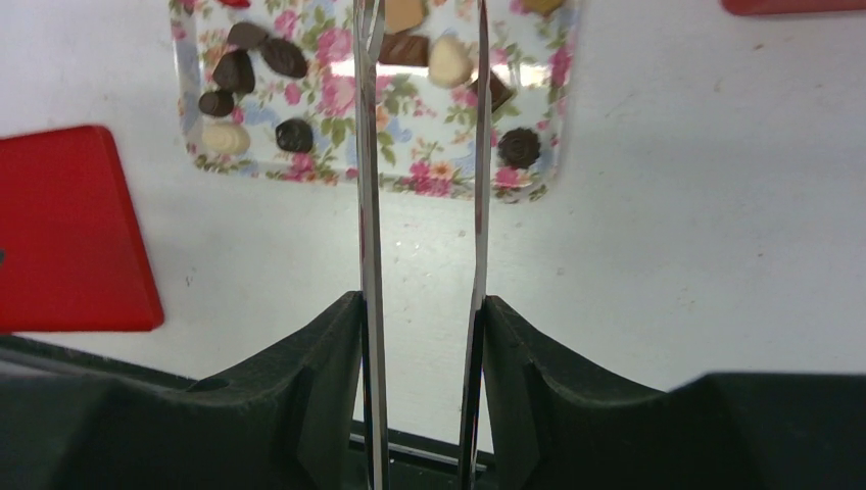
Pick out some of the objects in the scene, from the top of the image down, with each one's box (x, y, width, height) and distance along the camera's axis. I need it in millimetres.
- floral tray: [170, 0, 409, 202]; 324 mm
- dark brown chocolate: [227, 21, 42, 29]; 323 mm
- dark brown chocolate: [379, 34, 51, 32]; 298 mm
- white chocolate: [428, 35, 46, 54]; 294 mm
- dark brown chocolate: [260, 38, 47, 41]; 318 mm
- dark brown chocolate: [212, 50, 43, 44]; 330 mm
- dark brown chocolate: [470, 71, 44, 42]; 301 mm
- dark brown chocolate: [198, 90, 37, 27]; 344 mm
- dark brown chocolate: [276, 118, 38, 35]; 334 mm
- white chocolate: [202, 122, 48, 33]; 351 mm
- red cutting board: [0, 126, 163, 207]; 445 mm
- dark brown chocolate: [498, 128, 42, 41]; 298 mm

